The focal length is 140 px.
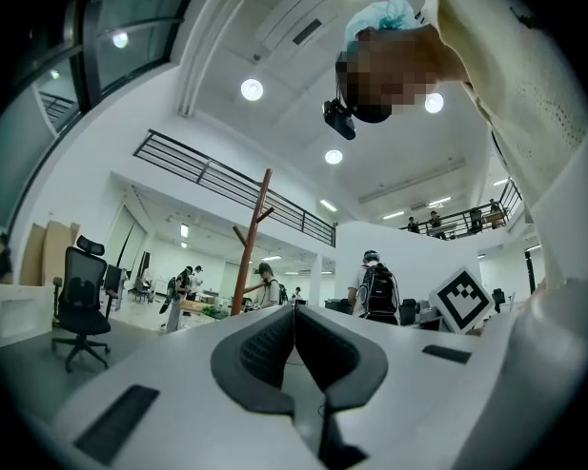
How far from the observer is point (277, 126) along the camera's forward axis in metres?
4.185

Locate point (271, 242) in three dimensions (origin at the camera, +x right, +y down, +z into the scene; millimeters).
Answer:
(-685, 214, 4277)

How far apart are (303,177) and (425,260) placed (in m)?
4.990

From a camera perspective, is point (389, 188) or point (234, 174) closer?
point (234, 174)

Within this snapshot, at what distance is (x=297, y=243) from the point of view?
4331mm

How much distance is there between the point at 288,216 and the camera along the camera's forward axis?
14.974 feet

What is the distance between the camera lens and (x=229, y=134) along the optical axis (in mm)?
3716

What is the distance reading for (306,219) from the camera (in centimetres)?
514.8

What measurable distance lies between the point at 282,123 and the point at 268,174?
4.837 meters

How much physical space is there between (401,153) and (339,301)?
6060 mm

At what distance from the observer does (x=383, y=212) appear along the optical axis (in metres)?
8.294

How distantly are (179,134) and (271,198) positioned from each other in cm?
308.9

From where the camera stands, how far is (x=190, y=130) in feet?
9.496

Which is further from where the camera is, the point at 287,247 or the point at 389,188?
the point at 389,188

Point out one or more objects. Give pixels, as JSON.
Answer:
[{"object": "office chair", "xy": [81, 299]}, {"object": "backpack", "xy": [375, 284]}]

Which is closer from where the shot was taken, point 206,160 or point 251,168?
point 206,160

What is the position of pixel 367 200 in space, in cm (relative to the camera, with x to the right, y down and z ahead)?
(397.3, -189.5, 723.1)

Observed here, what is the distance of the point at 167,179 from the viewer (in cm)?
227.4
